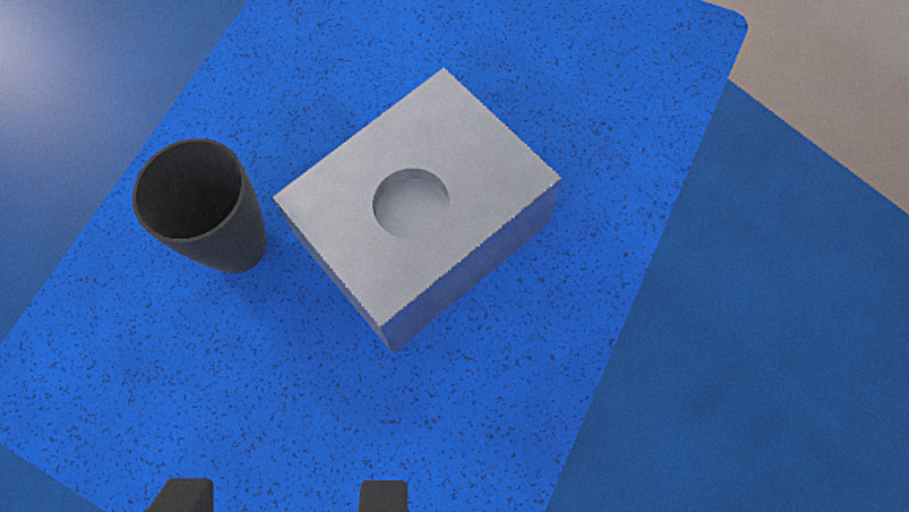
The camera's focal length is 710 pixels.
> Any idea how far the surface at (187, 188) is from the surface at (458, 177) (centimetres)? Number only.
17
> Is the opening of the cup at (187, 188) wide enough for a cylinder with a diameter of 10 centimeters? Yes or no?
No.
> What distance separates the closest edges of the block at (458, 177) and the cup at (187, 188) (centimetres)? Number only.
1
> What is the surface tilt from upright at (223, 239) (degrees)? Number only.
3
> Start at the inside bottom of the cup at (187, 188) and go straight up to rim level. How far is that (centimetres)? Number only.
9
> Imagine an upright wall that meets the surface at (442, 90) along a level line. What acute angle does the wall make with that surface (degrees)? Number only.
90
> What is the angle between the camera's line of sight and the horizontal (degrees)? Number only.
70
